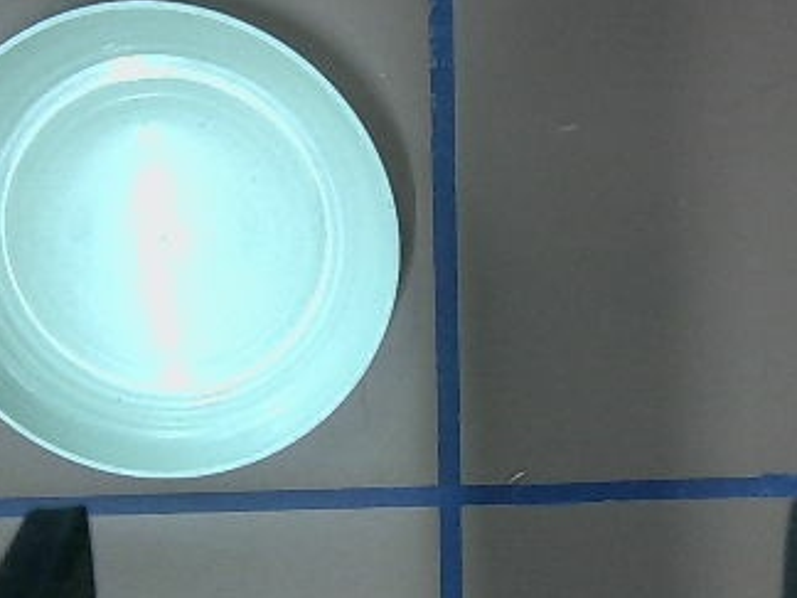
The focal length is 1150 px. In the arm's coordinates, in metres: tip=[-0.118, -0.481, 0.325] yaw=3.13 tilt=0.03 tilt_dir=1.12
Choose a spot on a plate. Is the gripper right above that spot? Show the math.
Plate: at (156, 227)
Spot straight below the gripper: (409, 159)
Error right in the image ≈ -0.106 m
Error up in the image ≈ -0.026 m
Image right, in the arm's axes = (cos(yaw), sin(yaw)) = (cos(3.13), sin(3.13)) = (-1.000, 0.012)
Image up, in the arm's axes = (-sin(yaw), cos(yaw)) = (-0.012, -1.000)
Move = error right × image right + error up × image up = -0.106 × (-1.000, 0.012) + (-0.026) × (-0.012, -1.000) = (0.106, 0.025) m
New position = tip + move = (-0.118, -0.481) + (0.106, 0.025) = (-0.012, -0.456) m
Length of the move = √(0.106² + 0.025²) = 0.109 m
Lined up (within 0.02 m)? 0.109 ≥ 0.02, so no
